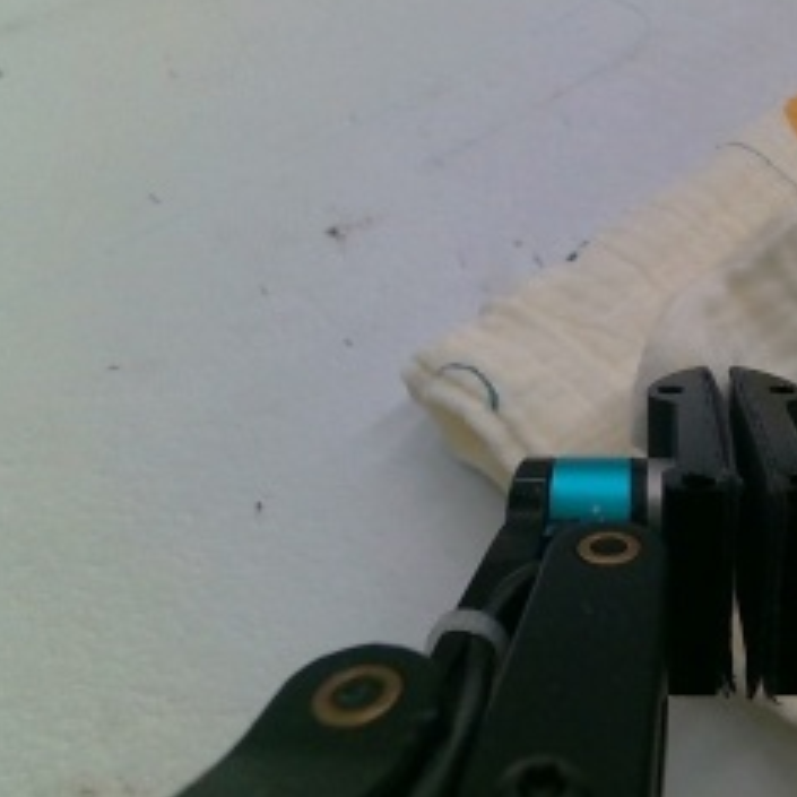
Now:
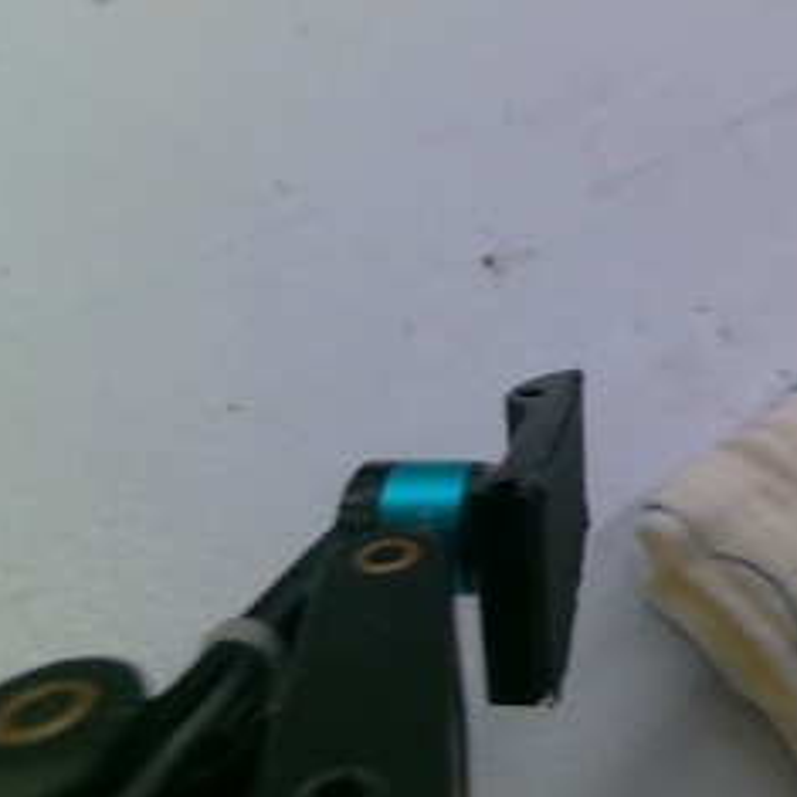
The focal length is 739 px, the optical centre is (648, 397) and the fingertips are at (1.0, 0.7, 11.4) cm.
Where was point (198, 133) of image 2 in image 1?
[81, 168]
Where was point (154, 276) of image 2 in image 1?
[45, 281]
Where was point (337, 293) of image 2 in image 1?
[202, 273]
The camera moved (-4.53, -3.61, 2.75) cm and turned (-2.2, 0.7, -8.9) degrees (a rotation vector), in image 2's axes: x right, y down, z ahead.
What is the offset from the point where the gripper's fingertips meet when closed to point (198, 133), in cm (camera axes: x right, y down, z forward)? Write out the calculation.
Same point in image 1: (81, 168)
Lens distortion: small
Without the rotation = (81, 168) rotated by (2.2, -0.7, 8.9) degrees = (103, 46)
Shift in x = 103 − 198 = -95 px
Pixels from centre = 103 − 648 = -545 px
Depth = (focal length × move right − pixels from centre × move ahead) ÷ shift = (739 × (-4.53) − (-545) × 2.75) ÷ (-95) = (-3347.67 − (-1498.75)) ÷ (-95) = -1848.92 ÷ (-95) = 19.5 cm
Right of the camera = (x − centre x) × depth ÷ focal length = (198 − 648) × 19.5 ÷ 739 = -11.9 cm
Down from the camera = (y − centre y) × depth ÷ focal length = (133 − 397) × 19.5 ÷ 739 = -7.0 cm
Offset = (right, down, depth) − fingertips = (-11.9, -7.0, 19.5) − (1.0, 0.7, 11.4) = (-12.9, -7.7, 8.1) cm
Between the fingers? no
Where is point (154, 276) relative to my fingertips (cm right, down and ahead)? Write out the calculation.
Same point in image 1: (45, 281)
Lens distortion: small
Without the rotation = (45, 281) rotated by (2.2, -0.7, 8.9) degrees = (52, 156)
Shift in y = 156 − 276 = -120 px
Pixels from centre = 156 − 397 = -241 px
Depth = (focal length × move down − pixels from centre × move ahead) ÷ shift = (739 × (-3.61) − (-241) × 2.75) ÷ (-120) = (-2667.79 − (-662.75)) ÷ (-120) = -2005.04 ÷ (-120) = 16.7 cm
Right of the camera ≈ -11.3 cm
Down from the camera ≈ -2.8 cm
Offset = (right, down, depth) − fingertips = (-11.3, -2.8, 16.7) − (1.0, 0.7, 11.4) = (-12.3, -3.5, 5.3) cm
Between the fingers? no
